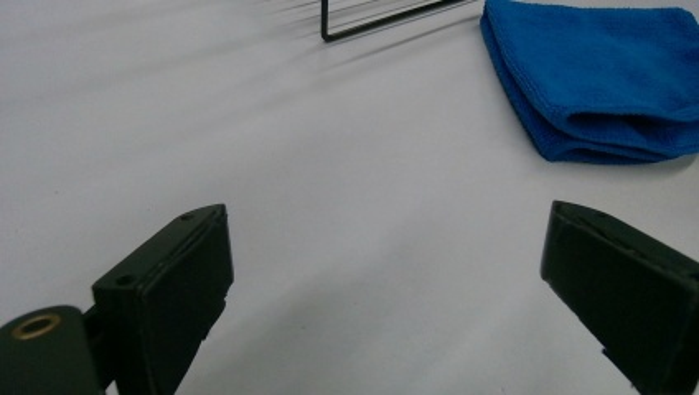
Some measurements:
From where this photo was taken, how far away is the spot at x=515, y=150? Answer in meters. A rough figure will do. Use a full sentence. The scene depth at the spot at x=515, y=150 is 0.20 metres.
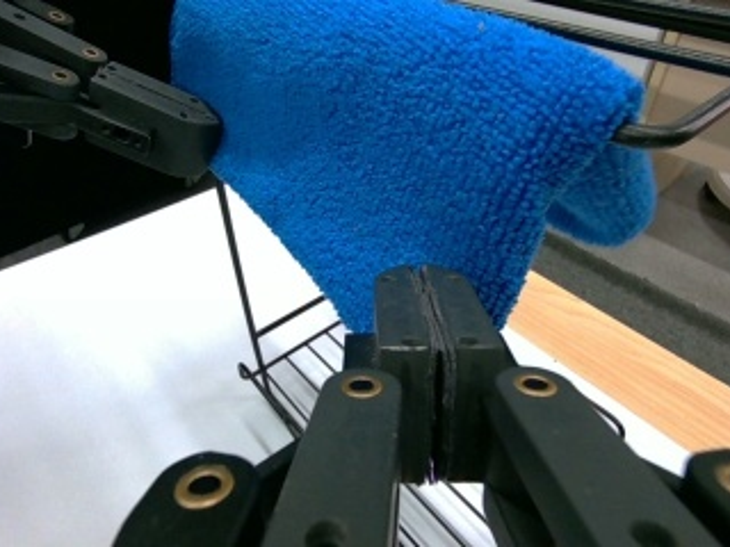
From where this photo was taken, how far away is the rail at x=715, y=108? Answer in meters. A rough figure will do. Use a full sentence. The scene depth at the rail at x=715, y=108 is 0.10 metres.
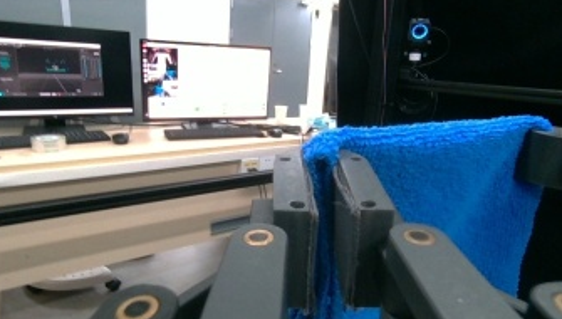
From where this photo was taken, how far away is the fabric at x=428, y=185? Answer in meters. A rough figure will do. Use a full sentence. The scene depth at the fabric at x=428, y=185 is 0.15 metres.
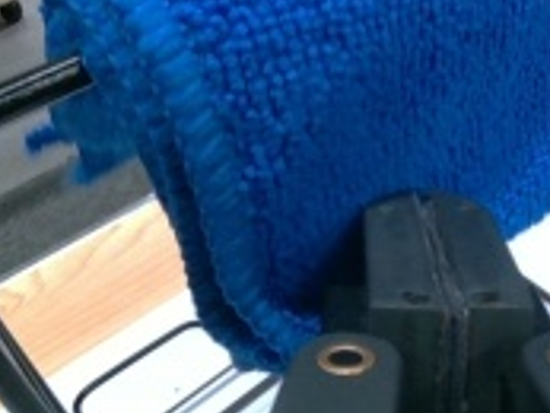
From where this photo was taken, how far away is the towel at x=440, y=36? Answer in meters. A rough figure will do. Use a full sentence. The scene depth at the towel at x=440, y=36 is 0.11 metres.
